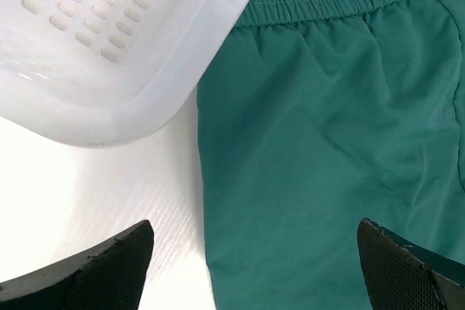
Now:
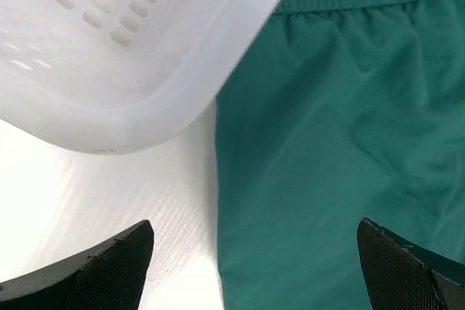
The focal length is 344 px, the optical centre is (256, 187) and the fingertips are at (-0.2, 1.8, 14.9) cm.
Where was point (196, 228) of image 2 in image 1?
[185, 226]
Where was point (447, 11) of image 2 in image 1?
[402, 19]
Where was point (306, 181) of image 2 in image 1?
[284, 177]
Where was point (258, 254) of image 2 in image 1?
[243, 246]
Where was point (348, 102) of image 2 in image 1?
[319, 103]
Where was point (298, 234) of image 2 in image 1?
[280, 227]
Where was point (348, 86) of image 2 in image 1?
[317, 88]
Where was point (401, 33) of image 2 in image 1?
[361, 40]
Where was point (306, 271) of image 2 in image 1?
[290, 262]
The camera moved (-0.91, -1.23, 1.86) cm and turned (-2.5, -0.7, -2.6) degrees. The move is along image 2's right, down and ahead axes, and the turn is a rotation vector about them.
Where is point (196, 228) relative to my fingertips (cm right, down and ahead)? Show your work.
Same point in image 1: (185, 226)
Lens distortion: small
With the camera's turn undone = (185, 226) rotated by (2.5, 0.7, 2.6) degrees = (188, 208)
Parallax in y = 208 - 228 = -20 px
Pixels from centre = 208 - 187 = 21 px
Depth = (focal length * move down - pixels from centre * move ahead) / parallax = (344 * (-1.23) - 21 * 1.86) / (-20) = (-423.12 - 39.06) / (-20) = -462.18 / (-20) = 23.1 cm
Right of the camera = (x - centre x) * depth / focal length = (196 - 256) * 23.1 / 344 = -4.0 cm
Down from the camera = (y - centre y) * depth / focal length = (228 - 187) * 23.1 / 344 = 2.8 cm
Offset = (right, down, depth) - fingertips = (-4.0, 2.8, 23.1) - (-0.2, 1.8, 14.9) = (-3.8, 1.0, 8.2) cm
Between the fingers? no
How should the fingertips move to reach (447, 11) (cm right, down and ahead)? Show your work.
Same point in image 1: (402, 19)
Lens distortion: small
With the camera's turn undone = (402, 19) rotated by (2.5, 0.7, 2.6) degrees = (418, 6)
Parallax in x = 418 - 447 = -29 px
Pixels from centre = 418 - 256 = 162 px
Depth = (focal length * move right - pixels from centre * move ahead) / parallax = (344 * (-0.91) - 162 * 1.86) / (-29) = (-313.04 - 301.32) / (-29) = -614.36 / (-29) = 21.2 cm
Right of the camera ~ 11.9 cm
Down from the camera ~ -11.0 cm
Offset = (right, down, depth) - fingertips = (11.9, -11.0, 21.2) - (-0.2, 1.8, 14.9) = (12.1, -12.8, 6.3) cm
Between the fingers? no
